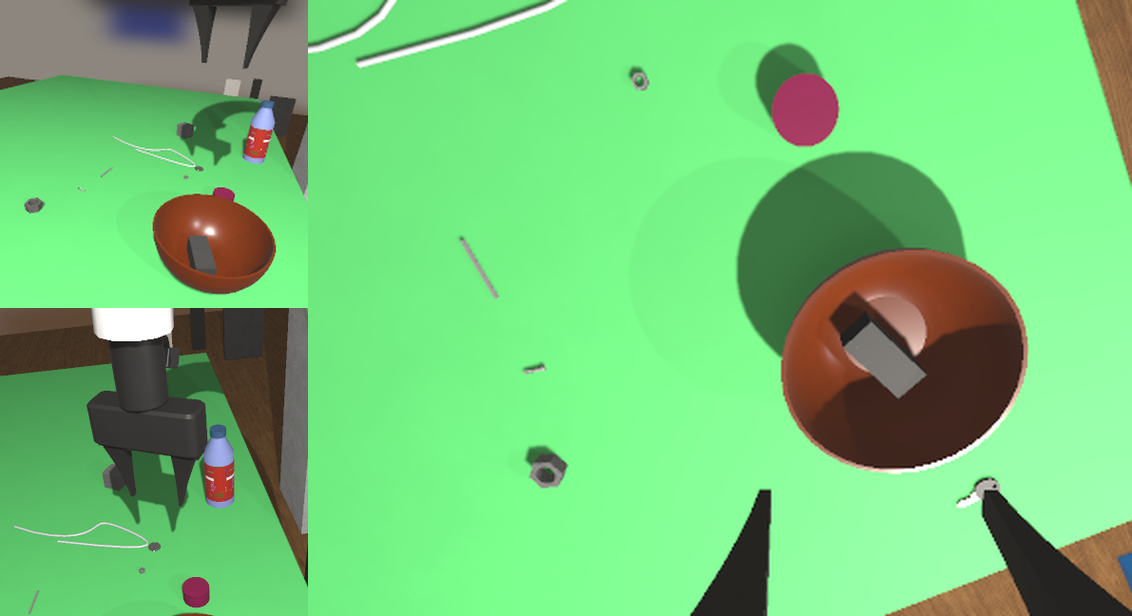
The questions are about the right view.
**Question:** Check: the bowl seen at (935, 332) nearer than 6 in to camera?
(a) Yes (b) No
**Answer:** b

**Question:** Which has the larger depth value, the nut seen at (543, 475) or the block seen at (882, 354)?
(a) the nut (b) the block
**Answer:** a

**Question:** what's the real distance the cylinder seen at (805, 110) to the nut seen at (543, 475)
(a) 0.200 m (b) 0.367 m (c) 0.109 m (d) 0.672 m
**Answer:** b

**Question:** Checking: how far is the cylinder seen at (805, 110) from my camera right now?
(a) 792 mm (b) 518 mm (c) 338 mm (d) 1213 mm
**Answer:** c

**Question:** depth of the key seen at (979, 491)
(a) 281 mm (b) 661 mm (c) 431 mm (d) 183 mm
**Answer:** c

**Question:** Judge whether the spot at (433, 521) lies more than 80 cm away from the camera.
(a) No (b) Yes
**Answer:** a

